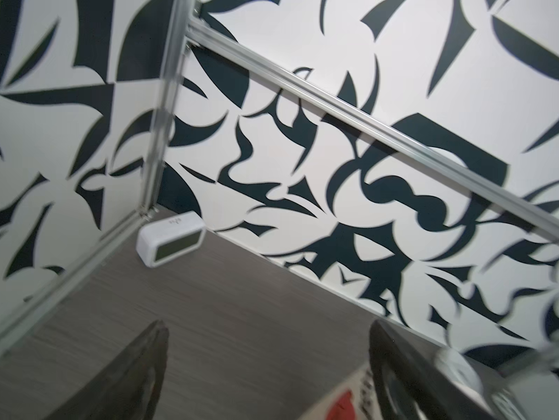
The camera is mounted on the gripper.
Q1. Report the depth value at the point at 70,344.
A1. Around 32.6 cm.

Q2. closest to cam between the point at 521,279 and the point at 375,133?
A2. The point at 375,133.

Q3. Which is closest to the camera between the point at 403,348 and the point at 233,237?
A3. The point at 403,348.

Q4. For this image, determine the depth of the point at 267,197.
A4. Around 60.5 cm.

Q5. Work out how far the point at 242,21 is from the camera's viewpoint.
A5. Around 43.4 cm.

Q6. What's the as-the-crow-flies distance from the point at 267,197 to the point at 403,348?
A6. Around 53.5 cm.

